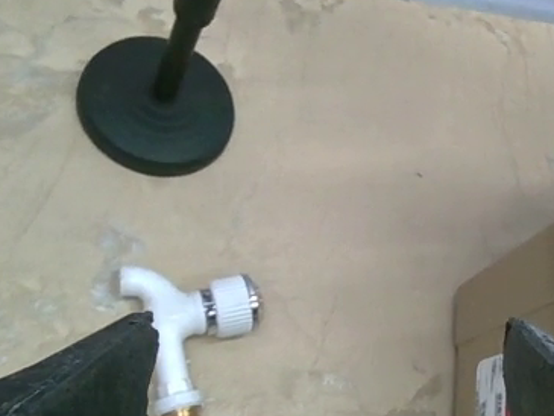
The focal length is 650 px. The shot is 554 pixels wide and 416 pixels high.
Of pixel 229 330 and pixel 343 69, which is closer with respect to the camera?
pixel 229 330

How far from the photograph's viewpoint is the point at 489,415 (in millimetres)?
413

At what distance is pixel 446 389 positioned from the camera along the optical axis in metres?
0.474

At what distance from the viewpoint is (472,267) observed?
1.739 ft

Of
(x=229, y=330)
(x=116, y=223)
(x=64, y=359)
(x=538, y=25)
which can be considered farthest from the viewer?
(x=538, y=25)

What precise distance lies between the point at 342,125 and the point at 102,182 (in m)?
0.200

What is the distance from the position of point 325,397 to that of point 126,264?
0.521 feet

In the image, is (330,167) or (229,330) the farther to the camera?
(330,167)

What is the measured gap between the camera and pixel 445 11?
654 mm

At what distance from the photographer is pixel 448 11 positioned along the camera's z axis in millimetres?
657

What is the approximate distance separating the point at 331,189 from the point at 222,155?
89 millimetres

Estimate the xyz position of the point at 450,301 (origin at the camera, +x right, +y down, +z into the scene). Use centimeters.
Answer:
(13.9, 7.5, 50.8)

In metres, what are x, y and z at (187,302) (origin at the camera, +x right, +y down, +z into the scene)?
(-0.053, 0.059, 0.412)

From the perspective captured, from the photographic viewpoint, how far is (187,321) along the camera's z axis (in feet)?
1.341

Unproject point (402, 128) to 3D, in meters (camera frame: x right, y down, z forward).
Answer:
(0.112, -0.070, 0.567)

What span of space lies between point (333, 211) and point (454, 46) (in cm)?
24.8

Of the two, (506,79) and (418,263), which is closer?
(418,263)

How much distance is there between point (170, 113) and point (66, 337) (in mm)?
167

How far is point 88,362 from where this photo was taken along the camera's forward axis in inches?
4.55

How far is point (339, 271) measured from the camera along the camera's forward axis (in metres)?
0.487

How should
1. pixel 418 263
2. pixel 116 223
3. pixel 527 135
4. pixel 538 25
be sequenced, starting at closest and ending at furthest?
pixel 116 223, pixel 418 263, pixel 527 135, pixel 538 25

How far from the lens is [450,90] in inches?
23.94

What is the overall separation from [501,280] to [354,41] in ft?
0.871
